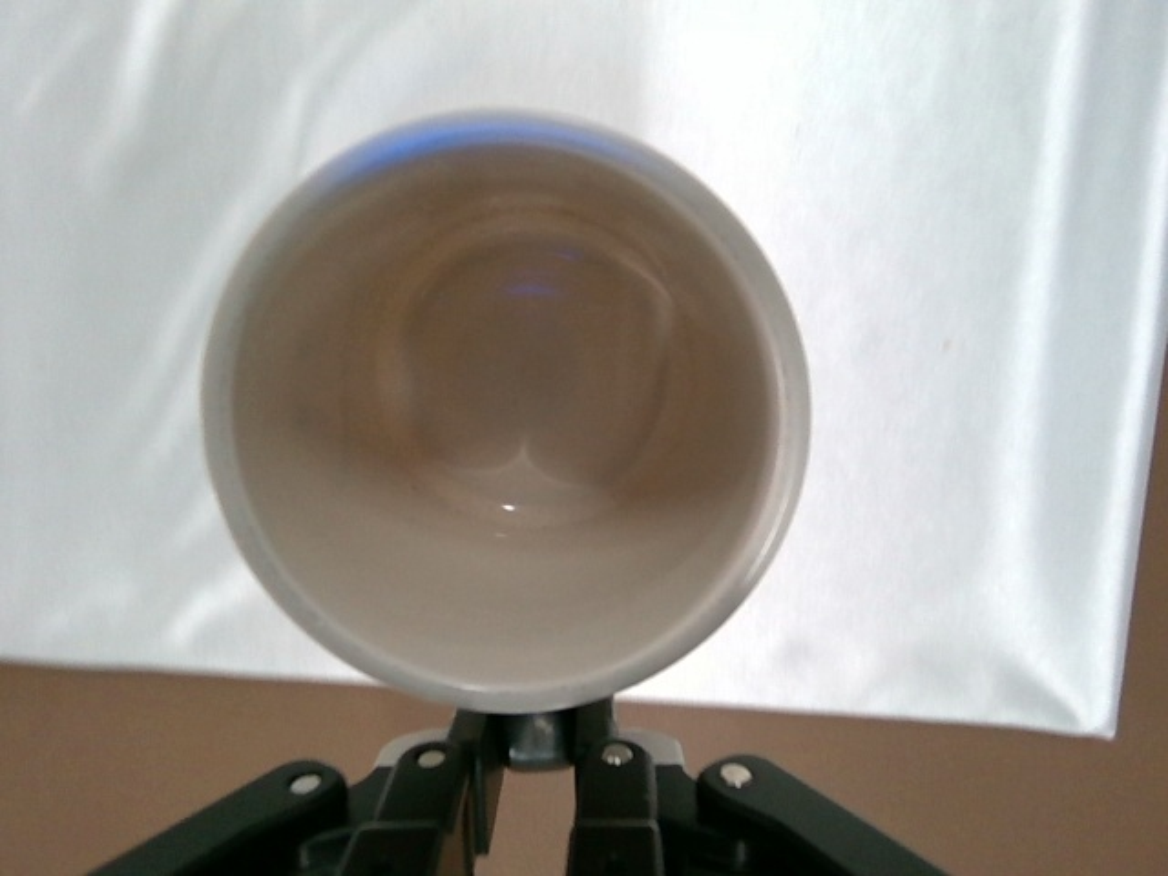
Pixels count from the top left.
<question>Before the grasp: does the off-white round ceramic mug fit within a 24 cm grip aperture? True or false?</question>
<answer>true</answer>
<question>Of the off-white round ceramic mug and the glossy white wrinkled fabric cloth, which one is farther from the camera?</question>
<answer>the glossy white wrinkled fabric cloth</answer>
